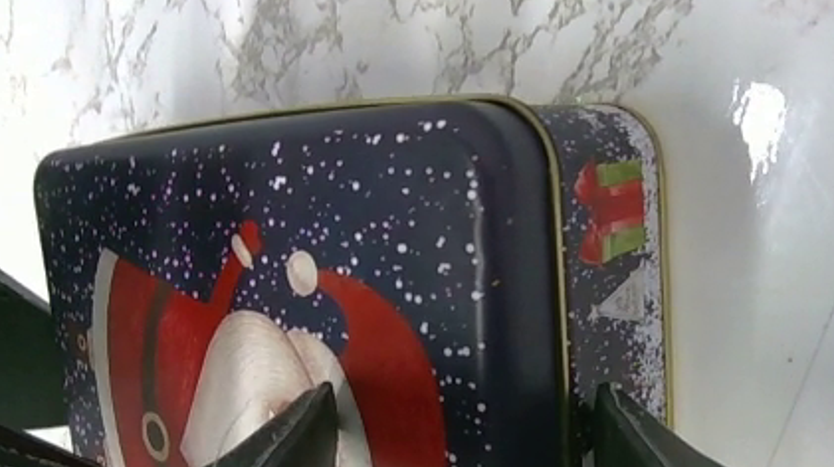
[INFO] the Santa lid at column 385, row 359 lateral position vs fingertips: 14 millimetres left
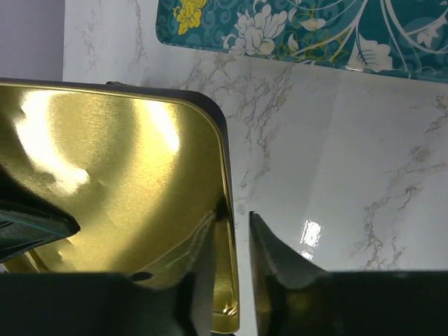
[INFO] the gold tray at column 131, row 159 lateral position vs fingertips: 53 millimetres left
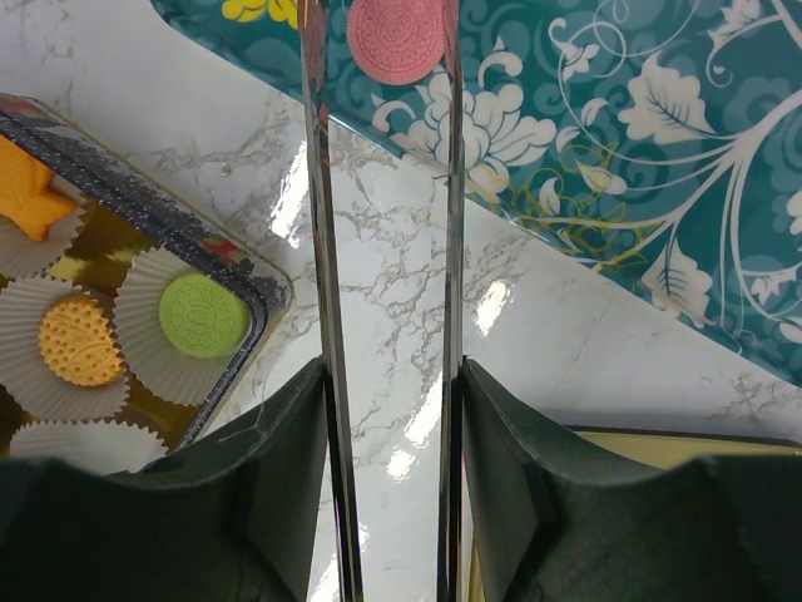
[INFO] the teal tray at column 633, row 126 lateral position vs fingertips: 109 millimetres right
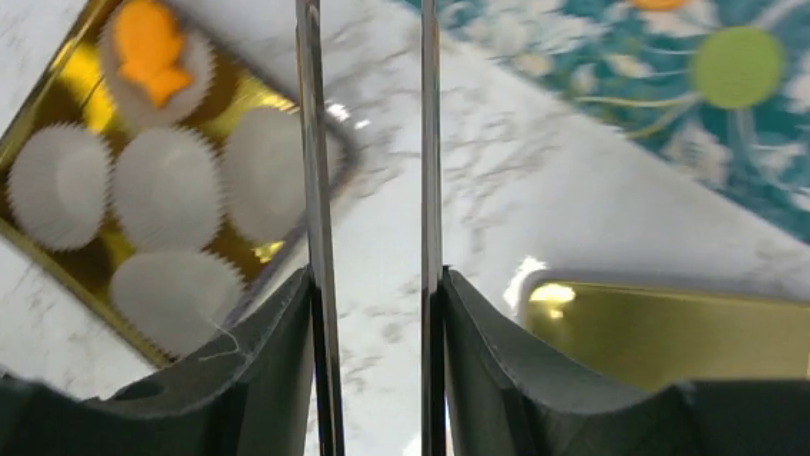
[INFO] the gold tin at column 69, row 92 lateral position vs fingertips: 182 millimetres left
